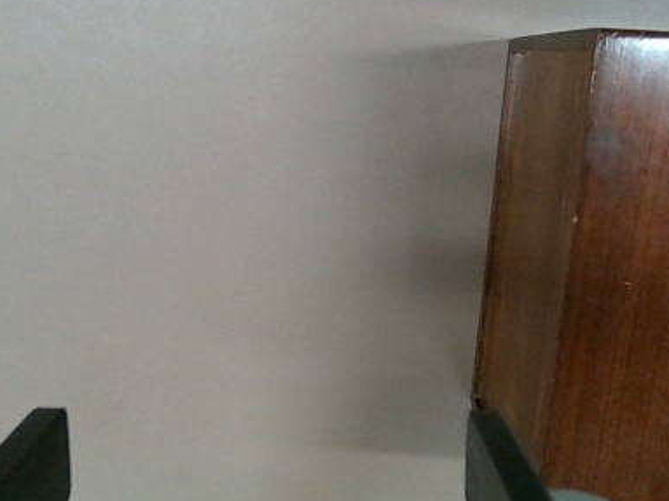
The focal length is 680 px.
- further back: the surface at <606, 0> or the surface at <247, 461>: surface at <247, 461>
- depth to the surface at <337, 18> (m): 0.58
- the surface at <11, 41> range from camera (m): 0.59
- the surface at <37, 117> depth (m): 0.61
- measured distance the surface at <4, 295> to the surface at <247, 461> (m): 0.29
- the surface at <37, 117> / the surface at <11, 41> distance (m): 0.07
